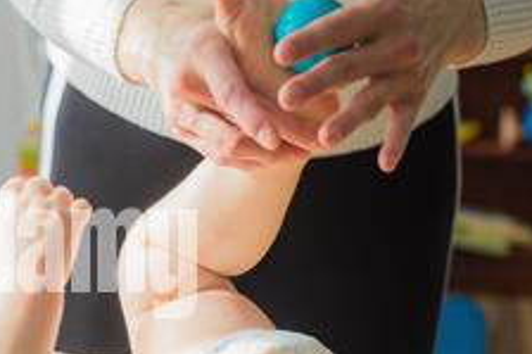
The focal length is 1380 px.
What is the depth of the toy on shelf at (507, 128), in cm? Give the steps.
Endpoints: (510, 105), (508, 151)
Real size ≈ 13.6 cm
Size in the image = √((510 - 508)² + (151 - 105)²) = 46 px
Depth = focal length × real size / size in the image = 1380 × 13.6 / 46 = 408.0 cm
